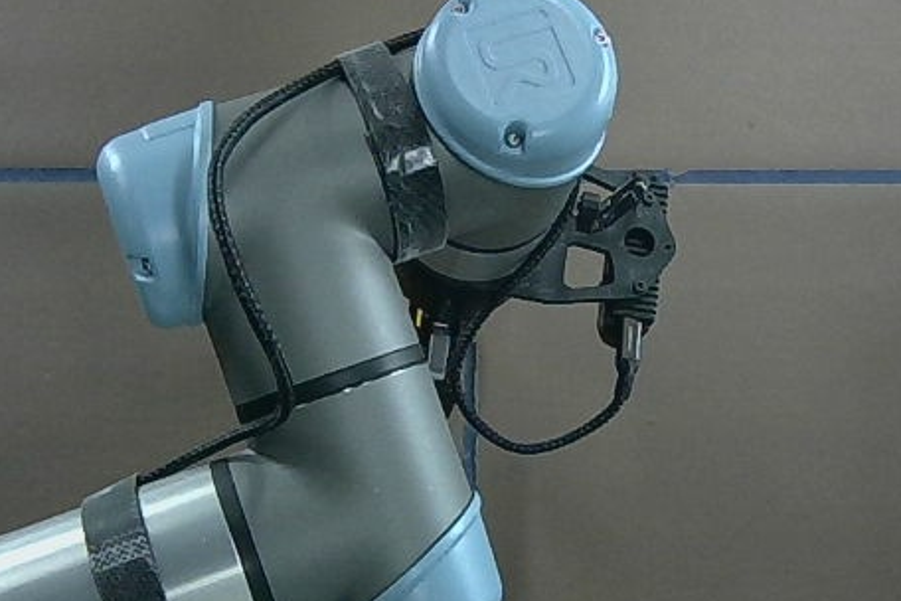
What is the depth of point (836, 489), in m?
0.828
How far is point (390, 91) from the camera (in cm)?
51.3
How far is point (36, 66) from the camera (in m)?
0.928
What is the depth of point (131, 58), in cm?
92.8
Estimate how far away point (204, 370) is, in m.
0.854
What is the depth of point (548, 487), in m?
0.827
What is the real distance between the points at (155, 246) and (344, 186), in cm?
7.1
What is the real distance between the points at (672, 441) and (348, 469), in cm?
37.4
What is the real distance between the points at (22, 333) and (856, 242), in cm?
52.8
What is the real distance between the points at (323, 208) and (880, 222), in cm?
49.7
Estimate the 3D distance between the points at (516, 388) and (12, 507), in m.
0.308
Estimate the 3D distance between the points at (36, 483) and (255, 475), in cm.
37.3
